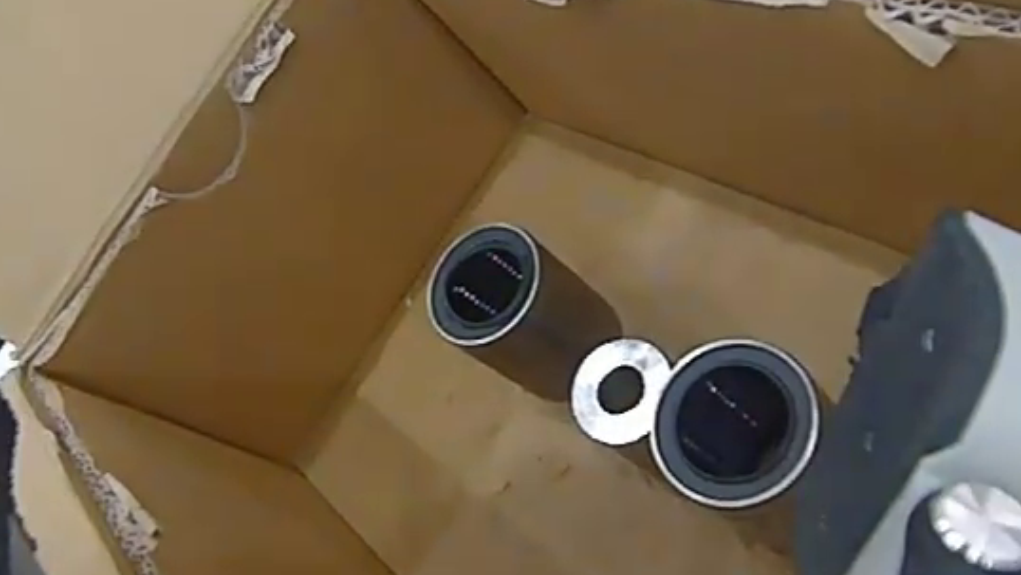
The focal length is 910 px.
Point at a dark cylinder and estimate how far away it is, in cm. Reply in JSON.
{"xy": [731, 426], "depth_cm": 27.2}
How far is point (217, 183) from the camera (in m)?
0.372
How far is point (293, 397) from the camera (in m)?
0.433
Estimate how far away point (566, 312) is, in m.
0.342
